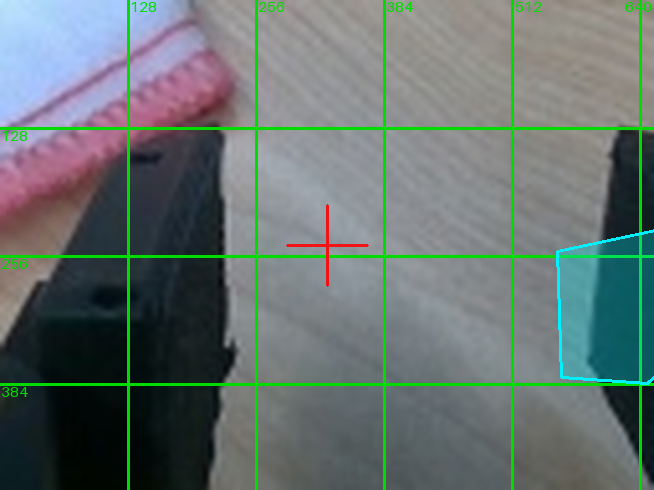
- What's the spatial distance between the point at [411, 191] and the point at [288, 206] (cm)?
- 1.5 centimetres
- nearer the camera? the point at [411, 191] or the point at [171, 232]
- the point at [171, 232]
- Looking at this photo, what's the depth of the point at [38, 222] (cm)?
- 13.8 centimetres
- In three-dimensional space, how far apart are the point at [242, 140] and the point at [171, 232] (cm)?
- 6.1 centimetres
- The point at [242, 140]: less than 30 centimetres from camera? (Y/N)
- Y
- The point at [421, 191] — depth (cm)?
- 13.9 centimetres
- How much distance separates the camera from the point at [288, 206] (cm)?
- 13.9 centimetres
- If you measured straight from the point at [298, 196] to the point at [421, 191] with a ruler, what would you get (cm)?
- 1.5 centimetres
